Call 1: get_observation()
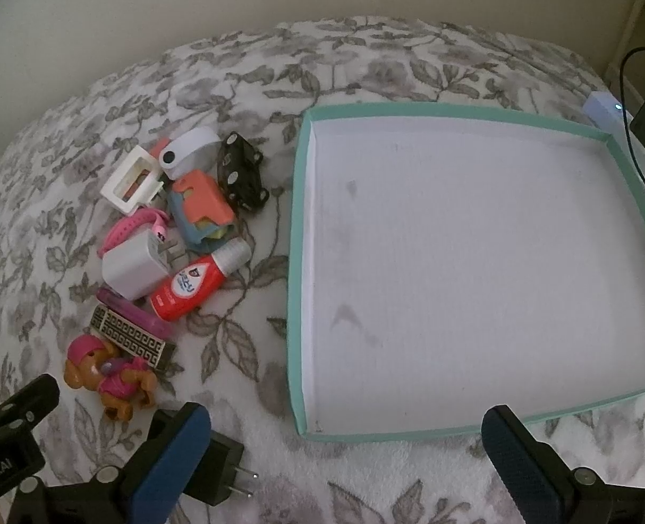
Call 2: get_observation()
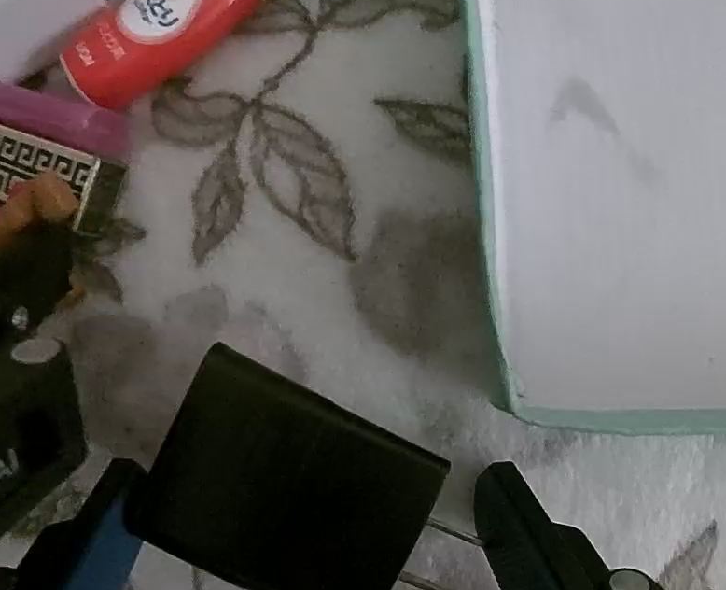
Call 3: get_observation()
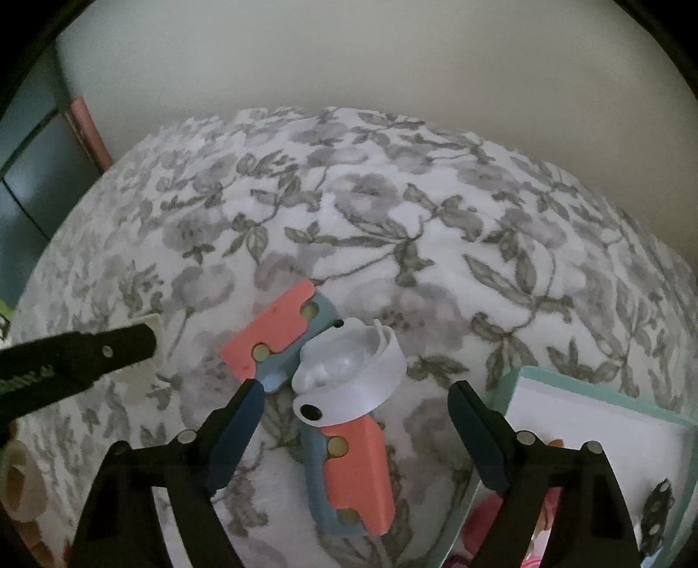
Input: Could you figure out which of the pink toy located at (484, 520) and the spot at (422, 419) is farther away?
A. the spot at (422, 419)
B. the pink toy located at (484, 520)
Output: A.
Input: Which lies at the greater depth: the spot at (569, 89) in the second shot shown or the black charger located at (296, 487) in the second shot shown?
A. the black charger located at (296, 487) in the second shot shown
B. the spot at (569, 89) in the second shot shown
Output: B.
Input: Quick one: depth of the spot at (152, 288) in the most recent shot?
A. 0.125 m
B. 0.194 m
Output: B.
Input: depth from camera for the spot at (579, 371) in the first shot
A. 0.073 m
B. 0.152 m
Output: B.
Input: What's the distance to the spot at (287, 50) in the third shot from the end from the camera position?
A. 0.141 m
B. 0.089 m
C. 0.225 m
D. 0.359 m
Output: D.
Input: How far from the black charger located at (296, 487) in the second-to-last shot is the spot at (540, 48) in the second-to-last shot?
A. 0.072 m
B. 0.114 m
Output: B.
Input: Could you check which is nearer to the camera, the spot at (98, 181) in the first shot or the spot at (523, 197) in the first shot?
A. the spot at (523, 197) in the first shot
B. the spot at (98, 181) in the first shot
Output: A.
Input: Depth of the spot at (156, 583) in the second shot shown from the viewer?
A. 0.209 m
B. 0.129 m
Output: B.
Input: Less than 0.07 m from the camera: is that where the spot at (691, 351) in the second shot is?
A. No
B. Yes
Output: A.
